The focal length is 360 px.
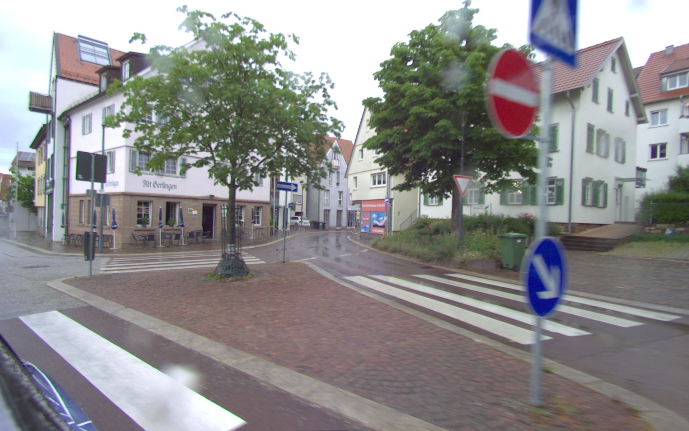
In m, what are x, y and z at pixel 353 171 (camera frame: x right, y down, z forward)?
(1.34, -3.93, 33.65)

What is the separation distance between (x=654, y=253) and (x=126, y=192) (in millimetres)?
23694

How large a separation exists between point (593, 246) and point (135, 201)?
22397 millimetres

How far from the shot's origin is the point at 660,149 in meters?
28.4

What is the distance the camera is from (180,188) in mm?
21491

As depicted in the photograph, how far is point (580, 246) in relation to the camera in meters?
15.8

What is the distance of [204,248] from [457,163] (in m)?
15.1

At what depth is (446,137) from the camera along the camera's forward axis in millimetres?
14167

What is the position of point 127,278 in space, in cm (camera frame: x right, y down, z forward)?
(-587, 173, 993)

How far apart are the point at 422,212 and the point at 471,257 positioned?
46.7 ft

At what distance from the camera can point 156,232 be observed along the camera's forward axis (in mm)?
20318

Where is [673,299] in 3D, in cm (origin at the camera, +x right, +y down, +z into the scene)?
(611, 151, 655)

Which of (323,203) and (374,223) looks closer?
(374,223)

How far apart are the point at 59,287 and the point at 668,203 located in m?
23.0

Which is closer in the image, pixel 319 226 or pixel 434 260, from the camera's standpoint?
pixel 434 260

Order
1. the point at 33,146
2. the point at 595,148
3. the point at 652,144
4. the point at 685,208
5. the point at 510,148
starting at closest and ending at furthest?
the point at 510,148, the point at 685,208, the point at 595,148, the point at 652,144, the point at 33,146

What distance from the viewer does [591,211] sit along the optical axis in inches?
731

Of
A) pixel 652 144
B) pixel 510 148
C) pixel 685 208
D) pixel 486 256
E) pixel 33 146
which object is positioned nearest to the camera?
pixel 486 256

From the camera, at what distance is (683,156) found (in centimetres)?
2594

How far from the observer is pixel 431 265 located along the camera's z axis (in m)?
12.8

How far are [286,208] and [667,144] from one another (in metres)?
34.2

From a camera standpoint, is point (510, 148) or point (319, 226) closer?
point (510, 148)

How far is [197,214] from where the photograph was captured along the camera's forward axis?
73.3ft
